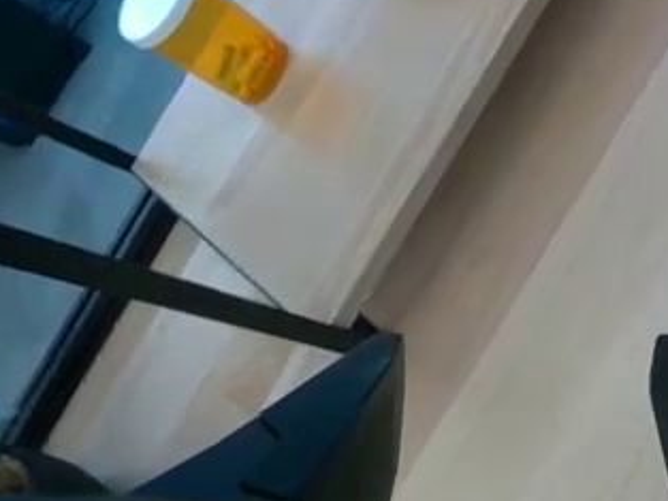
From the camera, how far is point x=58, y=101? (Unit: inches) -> 109.1 inches from the camera.
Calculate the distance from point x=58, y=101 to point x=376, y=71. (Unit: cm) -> About 269.6 centimeters, straight-line.
